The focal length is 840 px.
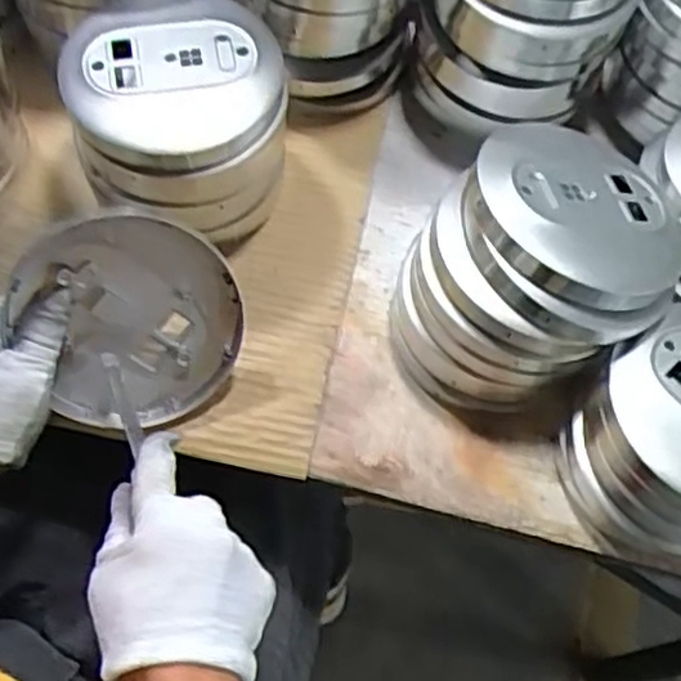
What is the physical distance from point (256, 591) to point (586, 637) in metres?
0.863

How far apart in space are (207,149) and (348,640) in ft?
2.708

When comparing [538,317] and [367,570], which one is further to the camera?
[367,570]

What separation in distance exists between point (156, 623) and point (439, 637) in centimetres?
84.0

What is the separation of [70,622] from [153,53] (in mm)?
366

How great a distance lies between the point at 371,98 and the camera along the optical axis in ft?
2.099

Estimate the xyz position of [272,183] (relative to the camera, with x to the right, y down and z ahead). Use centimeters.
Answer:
(-4.8, -11.0, 59.3)

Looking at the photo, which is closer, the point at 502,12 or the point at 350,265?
the point at 502,12

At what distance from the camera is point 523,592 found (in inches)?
45.25

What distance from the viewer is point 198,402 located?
541mm

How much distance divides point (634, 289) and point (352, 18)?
0.872 ft

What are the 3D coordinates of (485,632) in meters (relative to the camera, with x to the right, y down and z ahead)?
(0.200, 0.401, 1.149)

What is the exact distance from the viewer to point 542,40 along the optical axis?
54.1 cm

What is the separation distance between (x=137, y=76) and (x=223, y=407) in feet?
0.695

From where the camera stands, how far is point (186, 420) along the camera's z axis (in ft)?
1.778

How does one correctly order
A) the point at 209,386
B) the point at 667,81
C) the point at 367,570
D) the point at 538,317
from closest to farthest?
the point at 538,317 → the point at 209,386 → the point at 667,81 → the point at 367,570

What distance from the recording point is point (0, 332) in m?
0.487

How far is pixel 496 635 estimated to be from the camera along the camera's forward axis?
1150mm

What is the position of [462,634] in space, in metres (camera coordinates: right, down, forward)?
(0.168, 0.403, 1.149)

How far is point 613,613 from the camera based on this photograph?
1.134m

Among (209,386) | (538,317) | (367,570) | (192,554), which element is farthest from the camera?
(367,570)

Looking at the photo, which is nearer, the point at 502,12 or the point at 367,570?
the point at 502,12

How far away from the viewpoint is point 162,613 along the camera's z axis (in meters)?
0.390
